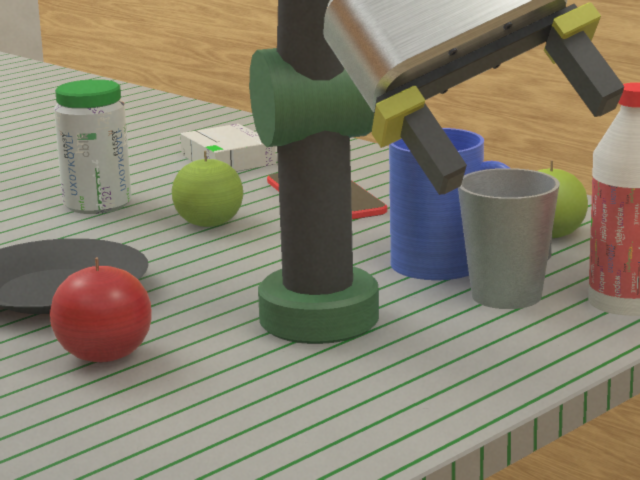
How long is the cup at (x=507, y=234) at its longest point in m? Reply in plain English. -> close to 0.12 meters
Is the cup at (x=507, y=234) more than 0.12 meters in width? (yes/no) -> No.
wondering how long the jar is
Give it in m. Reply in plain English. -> I'd say 0.13 meters.
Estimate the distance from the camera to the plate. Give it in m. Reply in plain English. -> Roughly 1.35 meters.
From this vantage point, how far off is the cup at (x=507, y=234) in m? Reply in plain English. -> The camera is 1.20 meters from the cup at (x=507, y=234).
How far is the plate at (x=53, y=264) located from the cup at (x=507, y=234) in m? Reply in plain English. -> My estimate is 0.42 meters.
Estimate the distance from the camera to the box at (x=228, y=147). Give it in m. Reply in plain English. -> Estimated at 1.62 meters.
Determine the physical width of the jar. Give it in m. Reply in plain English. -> Probably around 0.07 meters.
